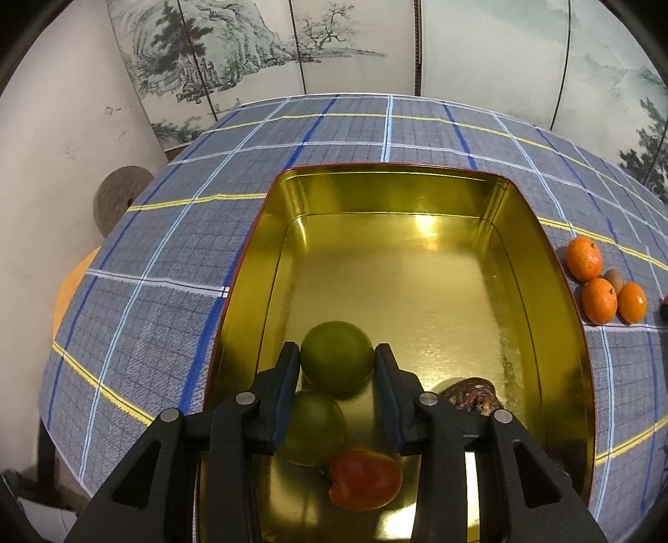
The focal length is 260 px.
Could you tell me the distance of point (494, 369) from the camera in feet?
0.412

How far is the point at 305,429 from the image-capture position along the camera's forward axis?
91 millimetres

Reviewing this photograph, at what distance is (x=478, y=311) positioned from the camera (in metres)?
0.147

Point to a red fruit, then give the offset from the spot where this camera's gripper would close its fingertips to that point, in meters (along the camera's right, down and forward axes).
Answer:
(364, 480), offset (0.013, 0.047, -0.049)

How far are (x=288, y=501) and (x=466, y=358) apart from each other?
0.130 m

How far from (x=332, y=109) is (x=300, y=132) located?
10.2cm

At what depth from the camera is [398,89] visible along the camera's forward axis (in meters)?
0.643

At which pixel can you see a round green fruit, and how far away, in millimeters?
[336, 362], 101 millimeters

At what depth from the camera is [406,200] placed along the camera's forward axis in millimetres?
185

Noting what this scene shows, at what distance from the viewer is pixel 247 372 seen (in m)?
0.128

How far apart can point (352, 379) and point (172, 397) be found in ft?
0.413

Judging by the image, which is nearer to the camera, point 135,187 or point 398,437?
point 398,437

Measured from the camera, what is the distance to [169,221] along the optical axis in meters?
0.236

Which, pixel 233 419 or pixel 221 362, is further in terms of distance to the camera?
pixel 221 362

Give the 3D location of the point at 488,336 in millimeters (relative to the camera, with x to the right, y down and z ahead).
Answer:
(97, 34, 137)

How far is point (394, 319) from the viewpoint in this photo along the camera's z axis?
0.151 metres

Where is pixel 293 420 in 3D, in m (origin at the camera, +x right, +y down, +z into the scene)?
(-0.017, 0.056, 0.093)

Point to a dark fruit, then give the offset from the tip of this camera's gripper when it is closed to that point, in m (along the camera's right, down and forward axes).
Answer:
[474, 399], offset (0.066, 0.020, -0.032)

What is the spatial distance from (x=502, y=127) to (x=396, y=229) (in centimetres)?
35.4

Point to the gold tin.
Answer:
(560, 318)

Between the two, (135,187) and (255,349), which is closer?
(255,349)
